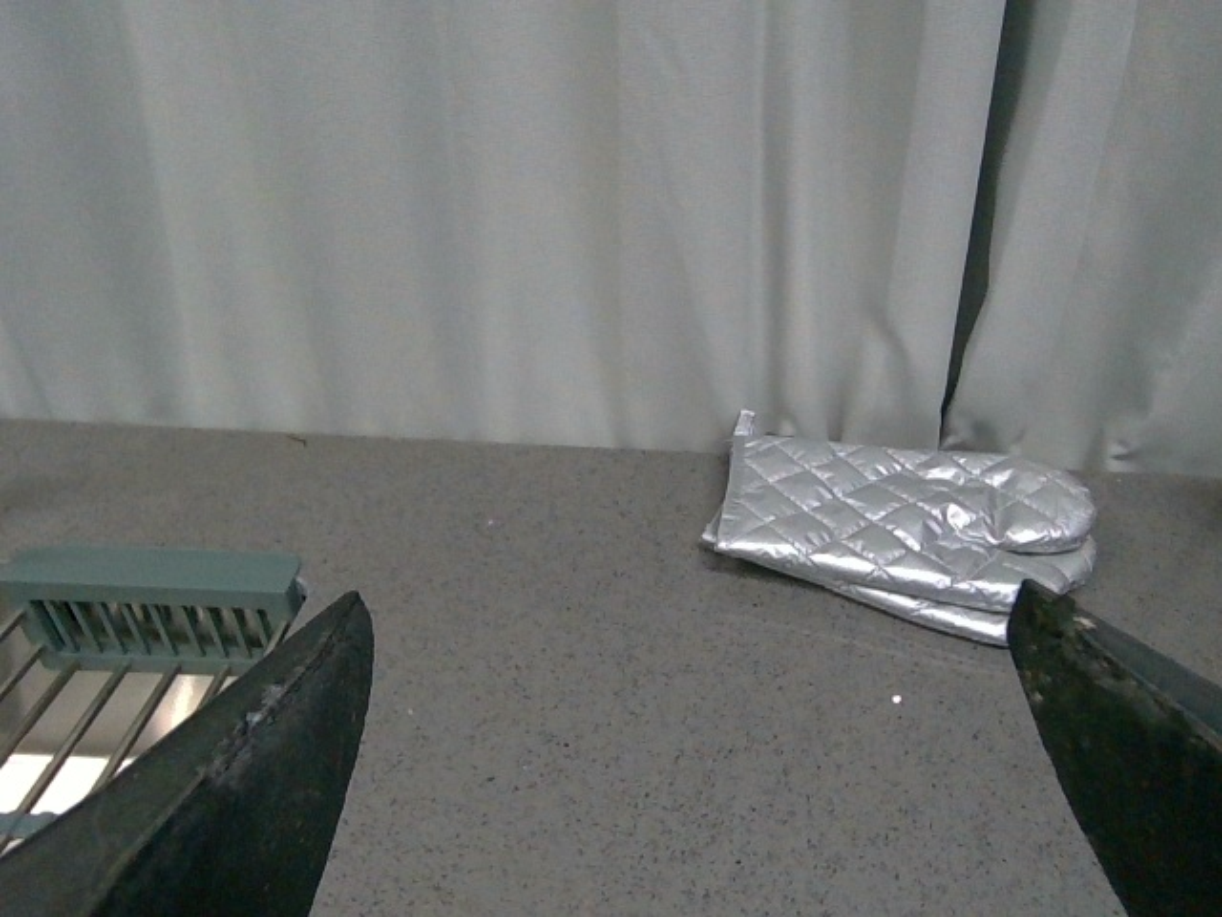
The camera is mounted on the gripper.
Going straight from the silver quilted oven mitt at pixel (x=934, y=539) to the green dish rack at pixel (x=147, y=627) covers 52 cm.
